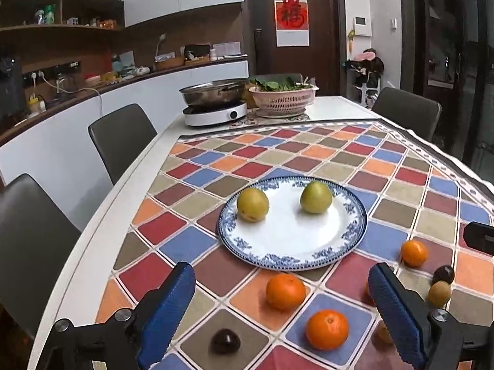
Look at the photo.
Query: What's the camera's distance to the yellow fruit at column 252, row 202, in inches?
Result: 13.6 in
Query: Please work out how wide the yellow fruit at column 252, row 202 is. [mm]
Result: 47 mm
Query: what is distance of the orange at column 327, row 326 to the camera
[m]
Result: 0.191 m
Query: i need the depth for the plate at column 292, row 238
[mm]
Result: 332 mm
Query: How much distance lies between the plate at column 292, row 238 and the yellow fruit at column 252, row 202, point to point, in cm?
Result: 7.5 cm
